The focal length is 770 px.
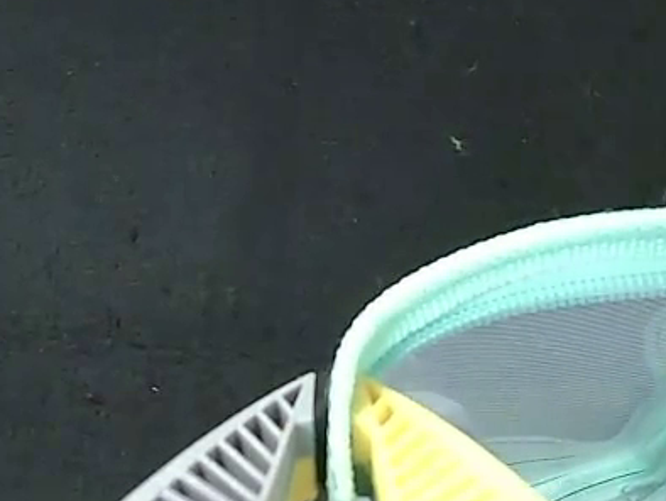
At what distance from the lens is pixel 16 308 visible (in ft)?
0.961

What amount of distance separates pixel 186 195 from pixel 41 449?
0.106 metres

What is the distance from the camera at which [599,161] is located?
0.294 meters

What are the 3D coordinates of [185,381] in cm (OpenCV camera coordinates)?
(-5.4, 4.8, 28.4)

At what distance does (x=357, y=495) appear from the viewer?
120 mm

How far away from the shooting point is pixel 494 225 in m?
0.291

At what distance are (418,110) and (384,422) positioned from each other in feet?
0.660

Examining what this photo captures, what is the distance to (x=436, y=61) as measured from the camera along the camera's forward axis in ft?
1.003

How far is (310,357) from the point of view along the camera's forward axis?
0.928 ft

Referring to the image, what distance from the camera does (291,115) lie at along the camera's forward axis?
0.304 meters

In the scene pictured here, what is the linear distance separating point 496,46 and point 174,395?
18.3cm

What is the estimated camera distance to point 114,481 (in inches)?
10.93

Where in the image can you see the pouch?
(604, 244)

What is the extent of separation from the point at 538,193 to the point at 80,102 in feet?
0.597

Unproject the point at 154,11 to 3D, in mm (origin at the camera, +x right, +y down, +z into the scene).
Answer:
(-71, -96, 317)
